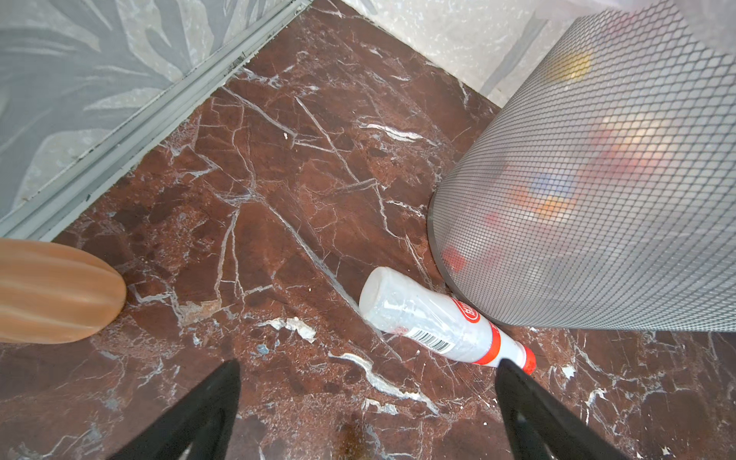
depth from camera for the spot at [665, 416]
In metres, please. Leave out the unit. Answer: 0.346
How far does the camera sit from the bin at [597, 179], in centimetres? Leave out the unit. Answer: 15.2
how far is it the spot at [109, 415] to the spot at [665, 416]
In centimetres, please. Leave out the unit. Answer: 62.4
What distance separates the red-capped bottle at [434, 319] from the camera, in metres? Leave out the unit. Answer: 0.239
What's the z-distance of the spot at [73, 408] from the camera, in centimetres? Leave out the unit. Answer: 19.0
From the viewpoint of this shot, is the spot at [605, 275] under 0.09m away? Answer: No.
